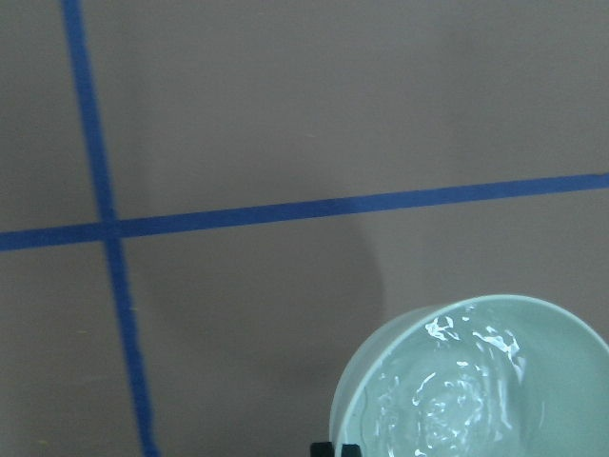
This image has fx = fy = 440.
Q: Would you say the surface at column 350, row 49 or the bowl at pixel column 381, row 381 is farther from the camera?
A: The surface at column 350, row 49
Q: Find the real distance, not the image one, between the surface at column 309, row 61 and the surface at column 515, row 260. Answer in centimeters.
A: 17.9 cm
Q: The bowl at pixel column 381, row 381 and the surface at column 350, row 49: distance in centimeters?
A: 18.5 cm
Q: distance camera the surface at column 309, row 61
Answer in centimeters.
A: 25.5 cm
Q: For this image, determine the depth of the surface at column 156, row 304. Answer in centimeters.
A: 25.3 cm
